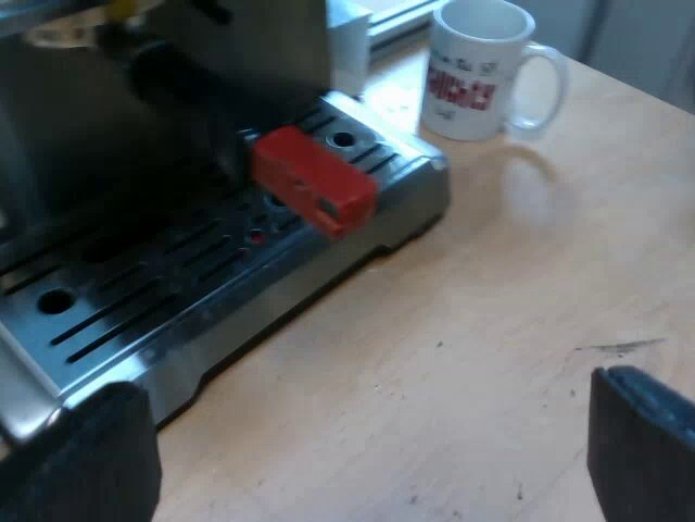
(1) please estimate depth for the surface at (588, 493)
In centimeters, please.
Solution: 35.9 centimeters
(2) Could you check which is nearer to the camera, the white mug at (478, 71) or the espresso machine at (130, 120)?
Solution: the espresso machine
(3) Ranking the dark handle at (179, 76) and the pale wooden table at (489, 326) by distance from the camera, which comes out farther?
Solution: the pale wooden table
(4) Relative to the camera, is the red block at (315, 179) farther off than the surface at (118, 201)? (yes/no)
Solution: no
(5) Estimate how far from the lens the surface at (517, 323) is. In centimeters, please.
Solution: 43.9 centimeters
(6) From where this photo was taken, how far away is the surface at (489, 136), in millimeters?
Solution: 583 millimeters
